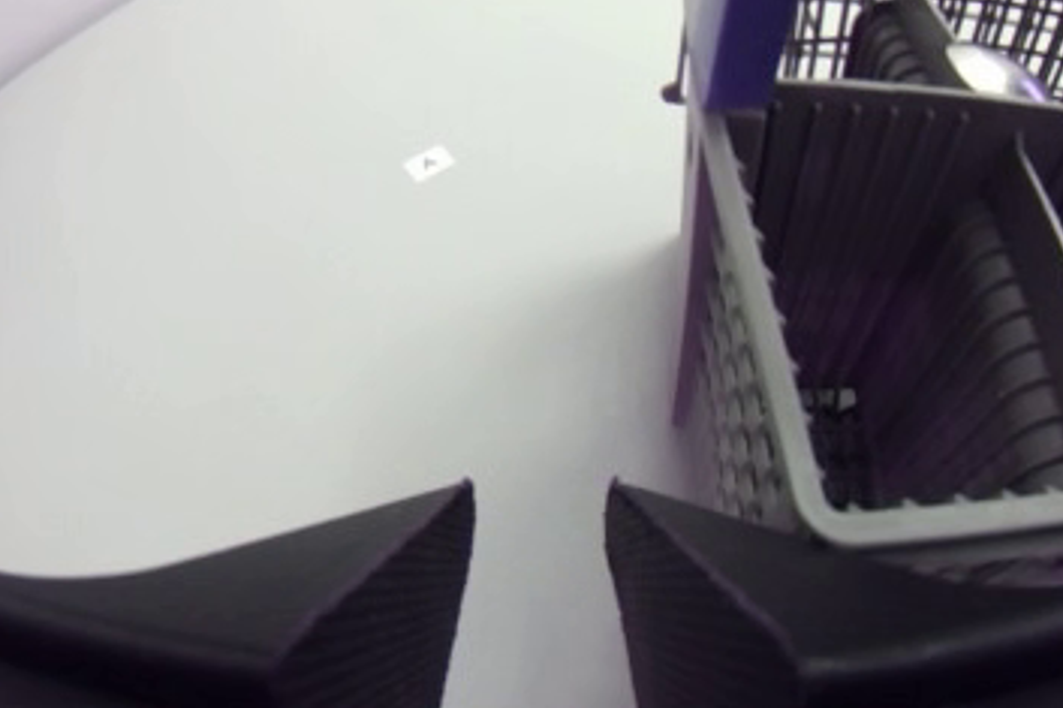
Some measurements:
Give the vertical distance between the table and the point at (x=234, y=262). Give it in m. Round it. around 0.00 meters
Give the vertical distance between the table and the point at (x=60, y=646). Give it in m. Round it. around 0.15 meters
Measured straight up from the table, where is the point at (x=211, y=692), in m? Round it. around 0.15 meters
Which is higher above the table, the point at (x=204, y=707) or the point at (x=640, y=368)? the point at (x=204, y=707)
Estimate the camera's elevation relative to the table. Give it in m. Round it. around 0.19 meters
